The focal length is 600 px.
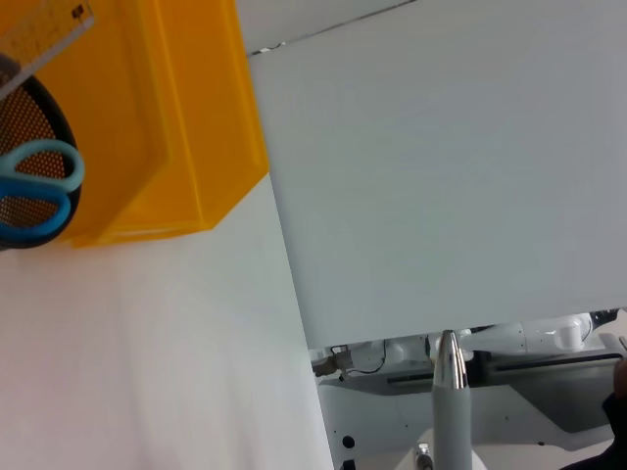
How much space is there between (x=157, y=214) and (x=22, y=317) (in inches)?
4.94

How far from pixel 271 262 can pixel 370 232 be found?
0.438 feet

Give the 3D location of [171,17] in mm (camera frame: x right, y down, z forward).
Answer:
(-103, -169, 461)

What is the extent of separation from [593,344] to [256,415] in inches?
61.20

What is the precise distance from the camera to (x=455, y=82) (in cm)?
70.6

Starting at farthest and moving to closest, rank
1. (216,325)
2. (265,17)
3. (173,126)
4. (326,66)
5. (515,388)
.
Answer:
(515,388), (326,66), (265,17), (216,325), (173,126)

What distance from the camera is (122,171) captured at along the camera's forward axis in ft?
1.119

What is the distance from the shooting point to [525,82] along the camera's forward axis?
26.77 inches

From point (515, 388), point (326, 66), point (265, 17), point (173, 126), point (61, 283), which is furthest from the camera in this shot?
point (515, 388)

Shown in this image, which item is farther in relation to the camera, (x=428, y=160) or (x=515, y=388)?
(x=515, y=388)

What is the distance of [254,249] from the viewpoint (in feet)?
2.240

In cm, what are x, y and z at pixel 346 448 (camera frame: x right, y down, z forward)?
(13.4, 71.8, 203.2)

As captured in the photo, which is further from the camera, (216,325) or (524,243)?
(524,243)

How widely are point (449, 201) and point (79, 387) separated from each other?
48.0 centimetres

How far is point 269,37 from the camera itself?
73.9cm

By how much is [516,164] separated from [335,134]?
0.221 m

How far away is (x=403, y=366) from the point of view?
1.945 m

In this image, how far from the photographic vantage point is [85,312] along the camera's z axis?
16.20 inches

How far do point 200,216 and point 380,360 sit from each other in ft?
4.660

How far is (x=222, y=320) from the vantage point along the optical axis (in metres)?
0.584

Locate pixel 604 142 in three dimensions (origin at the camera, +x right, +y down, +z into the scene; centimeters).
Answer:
(32.6, -10.4, 65.9)

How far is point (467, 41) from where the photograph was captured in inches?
27.41

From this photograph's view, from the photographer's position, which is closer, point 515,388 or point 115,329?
point 115,329
